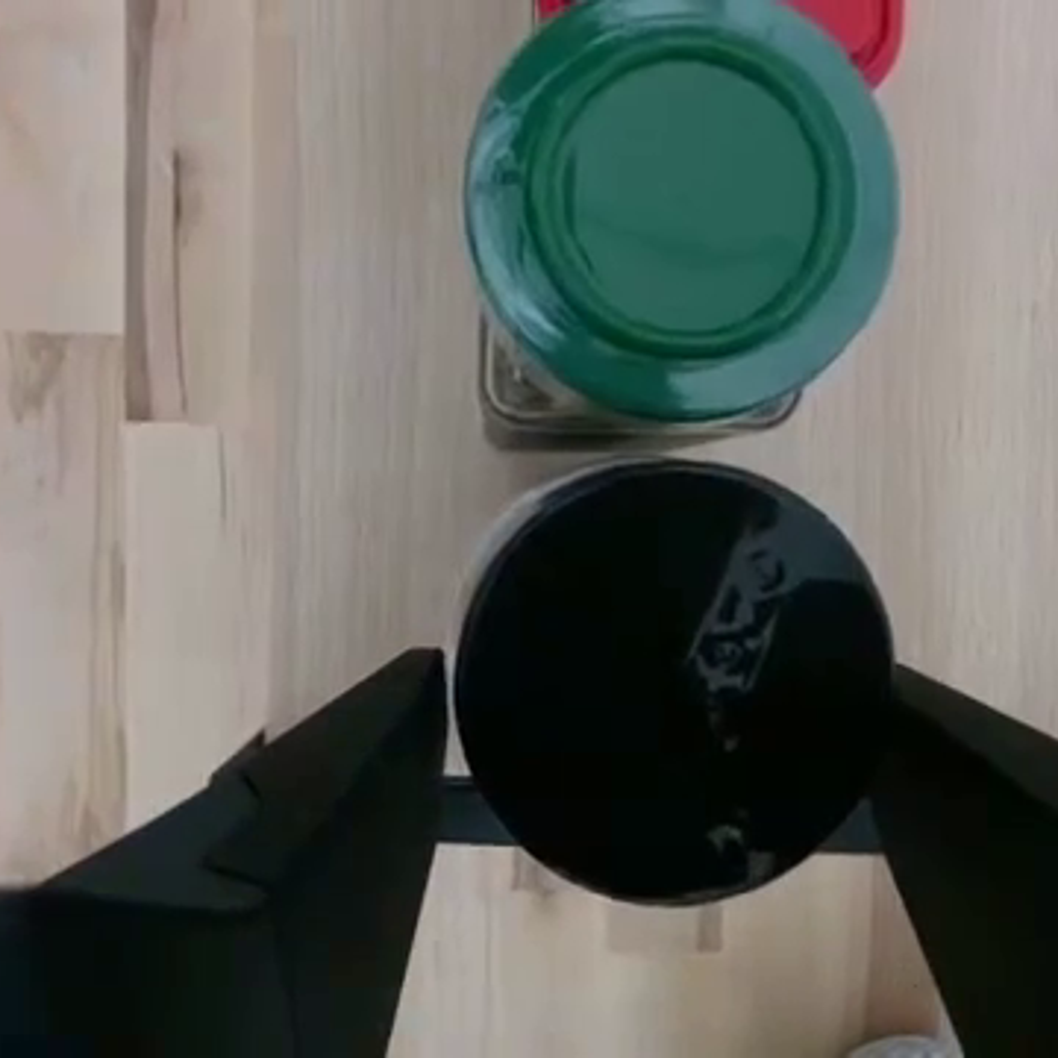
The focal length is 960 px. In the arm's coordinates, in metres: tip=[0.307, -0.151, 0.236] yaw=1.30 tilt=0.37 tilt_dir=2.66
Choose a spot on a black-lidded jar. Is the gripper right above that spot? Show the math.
Black-lidded jar: at (674, 674)
Spot straight below the gripper: (659, 701)
Offset right in the image ≈ -0.002 m
Offset up in the image ≈ 0.006 m
Image right, in the arm's axes = (cos(yaw), sin(yaw)) = (cos(1.30), sin(1.30)) = (0.267, 0.964)
Image up, in the arm's axes = (-sin(yaw), cos(yaw)) = (-0.964, 0.267)
Move = offset right × image right + offset up × image up = -0.002 × (0.267, 0.964) + 0.006 × (-0.964, 0.267) = (-0.006, 0.000) m
Target = tip + move = (0.307, -0.151) + (-0.006, 0.000) = (0.301, -0.151) m
Distance to move = √((-0.006)² + 0.000²) = 0.006 m
Lined up (within 0.02 m)? 0.006 < 0.02, so yes
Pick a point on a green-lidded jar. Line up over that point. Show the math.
Green-lidded jar: at (683, 198)
Spot straight below the gripper: (659, 701)
Offset right in the image ≈ 0.000 m
Offset up in the image ≈ 0.053 m
Image right, in the arm's axes = (cos(yaw), sin(yaw)) = (cos(1.30), sin(1.30)) = (0.267, 0.964)
Image up, in the arm's axes = (-sin(yaw), cos(yaw)) = (-0.964, 0.267)
Move = offset right × image right + offset up × image up = 0.000 × (0.267, 0.964) + 0.053 × (-0.964, 0.267) = (-0.051, 0.014) m
Target = tip + move = (0.307, -0.151) + (-0.051, 0.014) = (0.256, -0.137) m
Distance to move = √((-0.051)² + 0.014²) = 0.053 m
Lined up already (within 0.02 m)? 0.053 ≥ 0.02, so no
